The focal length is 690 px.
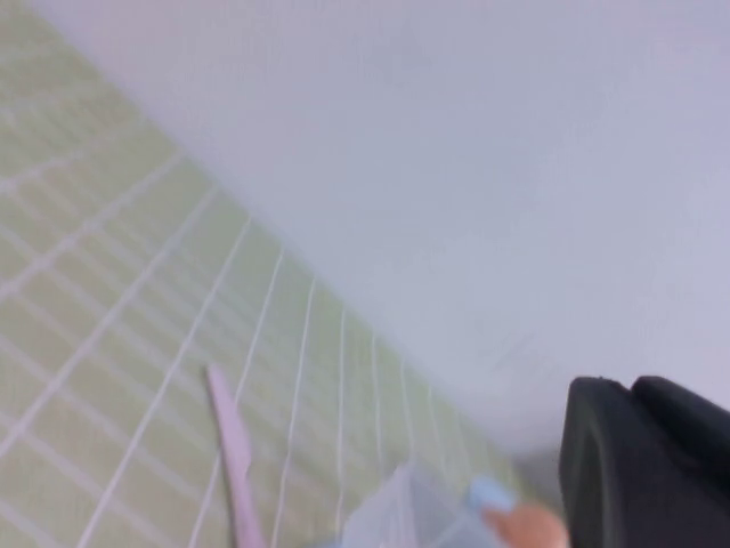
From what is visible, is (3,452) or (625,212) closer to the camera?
(3,452)

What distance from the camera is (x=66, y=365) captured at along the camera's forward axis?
377mm

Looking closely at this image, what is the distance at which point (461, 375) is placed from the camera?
892 mm

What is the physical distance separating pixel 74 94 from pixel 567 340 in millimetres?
625

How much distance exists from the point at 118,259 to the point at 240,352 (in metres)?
0.115

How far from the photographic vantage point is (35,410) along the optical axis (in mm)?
336

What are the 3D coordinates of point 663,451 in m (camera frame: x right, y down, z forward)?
(0.036, 0.021, 0.086)

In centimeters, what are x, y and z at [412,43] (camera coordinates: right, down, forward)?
(4.9, -25.6, 75.5)

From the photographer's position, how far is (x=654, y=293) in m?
0.852

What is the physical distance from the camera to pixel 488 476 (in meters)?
0.794

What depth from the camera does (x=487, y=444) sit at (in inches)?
35.00

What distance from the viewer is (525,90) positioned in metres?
0.770

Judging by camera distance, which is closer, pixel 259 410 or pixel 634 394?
pixel 634 394

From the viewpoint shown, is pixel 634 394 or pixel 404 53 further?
pixel 404 53

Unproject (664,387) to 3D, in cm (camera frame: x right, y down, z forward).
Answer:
(4.6, 1.7, 10.8)

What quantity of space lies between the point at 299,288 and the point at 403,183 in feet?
0.571

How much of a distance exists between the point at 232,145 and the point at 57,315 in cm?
43.4

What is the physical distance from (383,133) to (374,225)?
0.110 m

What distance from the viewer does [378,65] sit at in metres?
0.765

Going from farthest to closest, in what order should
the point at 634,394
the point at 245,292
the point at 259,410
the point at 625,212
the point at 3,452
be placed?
the point at 625,212
the point at 245,292
the point at 259,410
the point at 3,452
the point at 634,394

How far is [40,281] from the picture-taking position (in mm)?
415

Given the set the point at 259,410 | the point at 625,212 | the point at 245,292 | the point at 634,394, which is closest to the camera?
the point at 634,394

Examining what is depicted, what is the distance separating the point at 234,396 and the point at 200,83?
42.8 centimetres
